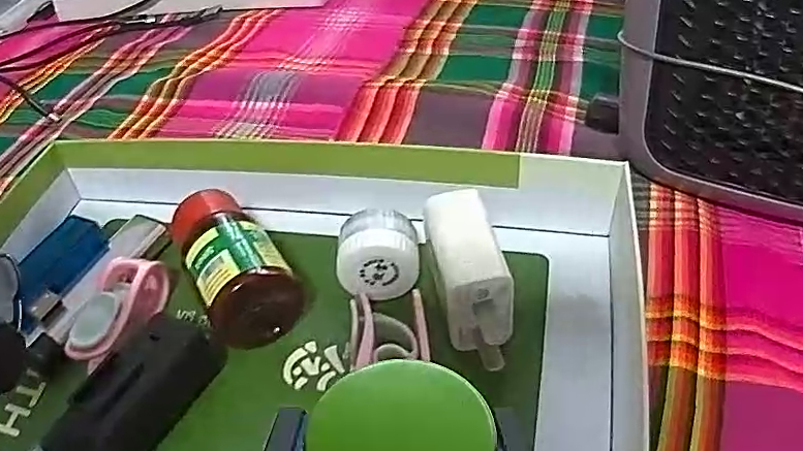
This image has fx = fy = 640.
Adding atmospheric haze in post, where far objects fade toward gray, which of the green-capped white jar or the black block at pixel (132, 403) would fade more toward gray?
the black block
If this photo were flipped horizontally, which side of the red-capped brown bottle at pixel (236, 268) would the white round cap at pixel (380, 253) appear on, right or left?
left
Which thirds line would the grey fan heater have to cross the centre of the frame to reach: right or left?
left
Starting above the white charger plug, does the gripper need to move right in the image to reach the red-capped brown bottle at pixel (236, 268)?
no
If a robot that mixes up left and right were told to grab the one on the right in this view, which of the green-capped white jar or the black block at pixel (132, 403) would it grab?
the black block
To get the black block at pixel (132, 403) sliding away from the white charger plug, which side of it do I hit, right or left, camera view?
right
